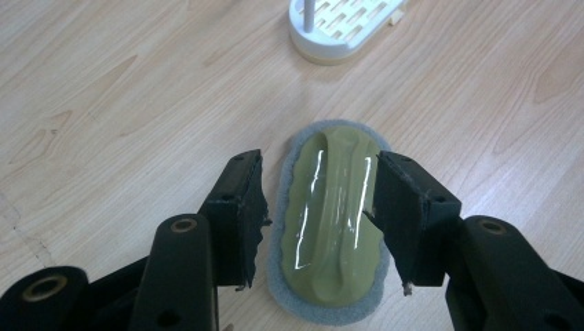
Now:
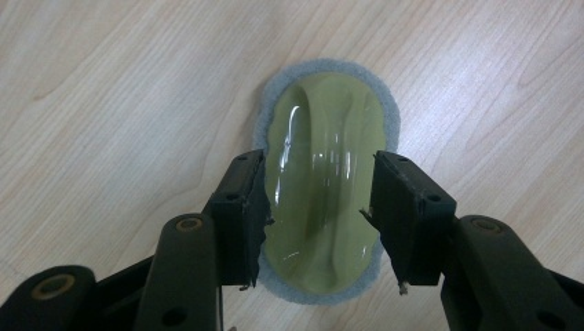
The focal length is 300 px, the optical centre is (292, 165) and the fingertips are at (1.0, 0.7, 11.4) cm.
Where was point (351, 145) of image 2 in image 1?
[357, 174]
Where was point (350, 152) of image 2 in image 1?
[356, 179]
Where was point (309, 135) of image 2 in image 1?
[326, 168]
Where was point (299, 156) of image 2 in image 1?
[317, 183]
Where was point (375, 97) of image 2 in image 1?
[377, 144]
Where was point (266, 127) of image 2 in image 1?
[292, 163]
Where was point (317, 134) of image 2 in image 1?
[332, 164]
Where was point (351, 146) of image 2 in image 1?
[357, 175]
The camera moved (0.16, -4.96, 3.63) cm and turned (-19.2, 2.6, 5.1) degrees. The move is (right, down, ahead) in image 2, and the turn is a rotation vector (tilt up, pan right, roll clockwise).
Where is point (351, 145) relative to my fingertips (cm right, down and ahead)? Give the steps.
Match in image 1: (357, 174)
Lens distortion: small
Corrected for the turn = (357, 174) rotated by (19.2, -2.6, -5.1) degrees = (342, 65)
Disparity in y = 65 − 145 = -80 px
Pixels from centre = 65 − 165 = -100 px
Depth = (focal length × move down − pixels from centre × move ahead) ÷ disparity = (300 × (-4.96) − (-100) × 3.63) ÷ (-80) = (-1488 − (-363)) ÷ (-80) = -1125 ÷ (-80) = 14.1 cm
Right of the camera = (x − centre x) × depth ÷ focal length = (351 − 292) × 14.1 ÷ 300 = 2.8 cm
Down from the camera = (y − centre y) × depth ÷ focal length = (145 − 165) × 14.1 ÷ 300 = -0.9 cm
From the fingertips = (right, down, depth) − fingertips = (2.8, -0.9, 14.1) − (1.0, 0.7, 11.4) = (1.8, -1.6, 2.7) cm
Would the fingertips close on that exact spot? no
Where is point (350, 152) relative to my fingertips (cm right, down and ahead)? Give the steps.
Match in image 1: (356, 179)
Lens distortion: small
Corrected for the turn = (356, 179) rotated by (19.2, -2.6, -5.1) degrees = (341, 71)
Disparity in y = 71 − 152 = -81 px
Pixels from centre = 71 − 165 = -94 px
Depth = (focal length × move down − pixels from centre × move ahead) ÷ disparity = (300 × (-4.96) − (-94) × 3.63) ÷ (-81) = (-1488 − (-341.22)) ÷ (-81) = -1146.78 ÷ (-81) = 14.2 cm
Right of the camera = (x − centre x) × depth ÷ focal length = (350 − 292) × 14.2 ÷ 300 = 2.7 cm
Down from the camera = (y − centre y) × depth ÷ focal length = (152 − 165) × 14.2 ÷ 300 = -0.6 cm
From the fingertips = (right, down, depth) − fingertips = (2.7, -0.6, 14.2) − (1.0, 0.7, 11.4) = (1.7, -1.3, 2.8) cm
Would the fingertips close on that exact spot? no
